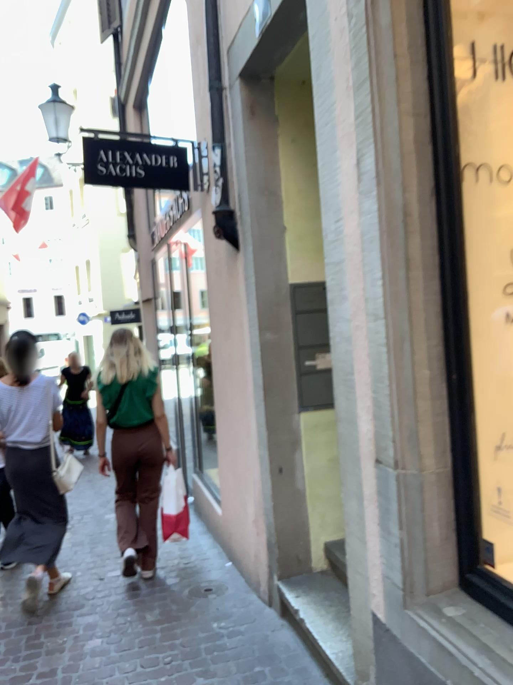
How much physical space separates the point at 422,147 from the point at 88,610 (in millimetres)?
3038

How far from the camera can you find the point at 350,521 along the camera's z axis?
2.00 m

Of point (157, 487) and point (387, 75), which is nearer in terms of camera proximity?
point (387, 75)

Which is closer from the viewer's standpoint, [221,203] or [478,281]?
[478,281]

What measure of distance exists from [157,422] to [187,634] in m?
1.34

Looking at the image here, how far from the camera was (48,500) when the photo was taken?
3.52 meters

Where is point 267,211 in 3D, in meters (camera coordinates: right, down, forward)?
(0.05, -0.66, 2.93)

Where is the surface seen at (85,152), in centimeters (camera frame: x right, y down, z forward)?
(-103, -112, 341)

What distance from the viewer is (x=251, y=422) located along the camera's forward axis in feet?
10.1

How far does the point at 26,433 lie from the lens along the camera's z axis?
3.46 m

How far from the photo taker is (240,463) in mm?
3455

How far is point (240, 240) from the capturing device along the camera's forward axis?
10.1 ft

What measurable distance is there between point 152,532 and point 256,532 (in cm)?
96

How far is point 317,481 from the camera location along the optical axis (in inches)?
119

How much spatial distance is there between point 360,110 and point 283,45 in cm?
98

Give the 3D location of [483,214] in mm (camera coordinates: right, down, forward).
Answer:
(670, -374, 1697)

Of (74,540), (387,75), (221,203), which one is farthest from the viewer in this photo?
(74,540)

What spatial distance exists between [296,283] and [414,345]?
4.84 feet

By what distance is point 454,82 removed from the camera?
163 centimetres

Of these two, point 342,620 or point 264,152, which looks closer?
point 342,620

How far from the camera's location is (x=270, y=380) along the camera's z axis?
295 cm

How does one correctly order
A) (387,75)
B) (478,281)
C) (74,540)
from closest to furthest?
(387,75), (478,281), (74,540)

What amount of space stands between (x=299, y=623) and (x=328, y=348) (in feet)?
4.22
